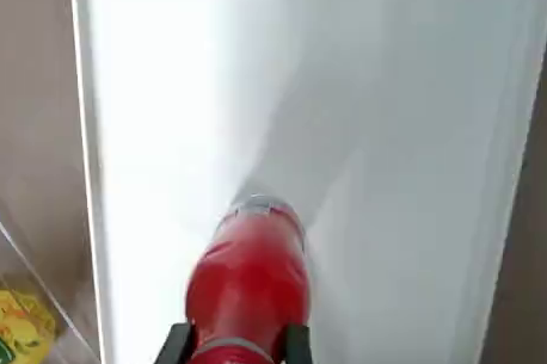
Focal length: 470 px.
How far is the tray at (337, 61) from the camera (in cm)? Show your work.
Real size ~ 27.2 cm
Edge pixels: (86, 162), (520, 162)
Size in pixels = 520 - 86 = 434 px
Depth = focal length * real size / size in pixels = 470 * 27.2 / 434 = 29.5 cm
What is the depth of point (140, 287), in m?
0.321
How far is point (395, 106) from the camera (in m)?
0.280
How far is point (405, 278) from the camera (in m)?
0.314
